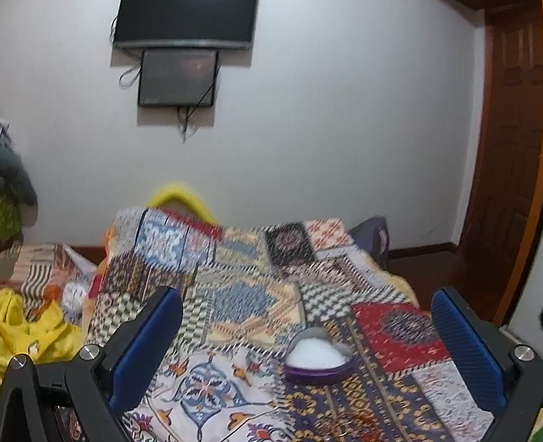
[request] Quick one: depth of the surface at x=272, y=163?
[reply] 1.6 metres.
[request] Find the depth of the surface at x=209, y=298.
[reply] 0.6 metres.
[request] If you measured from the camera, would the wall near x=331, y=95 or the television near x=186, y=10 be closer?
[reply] The television.
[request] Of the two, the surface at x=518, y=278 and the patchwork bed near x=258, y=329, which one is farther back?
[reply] The surface at x=518, y=278.
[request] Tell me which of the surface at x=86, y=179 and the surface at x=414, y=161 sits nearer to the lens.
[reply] The surface at x=86, y=179.
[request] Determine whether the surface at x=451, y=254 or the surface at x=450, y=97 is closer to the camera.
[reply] The surface at x=450, y=97.
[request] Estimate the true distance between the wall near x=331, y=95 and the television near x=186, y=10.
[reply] 0.9 metres.
